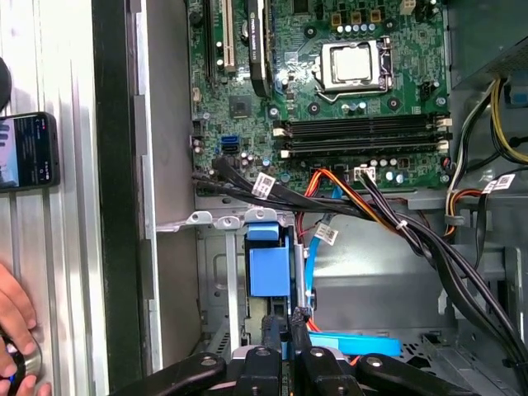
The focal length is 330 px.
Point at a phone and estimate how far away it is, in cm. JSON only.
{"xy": [25, 150], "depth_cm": 34.1}
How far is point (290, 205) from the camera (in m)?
0.255
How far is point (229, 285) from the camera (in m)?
0.181
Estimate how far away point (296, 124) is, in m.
0.307
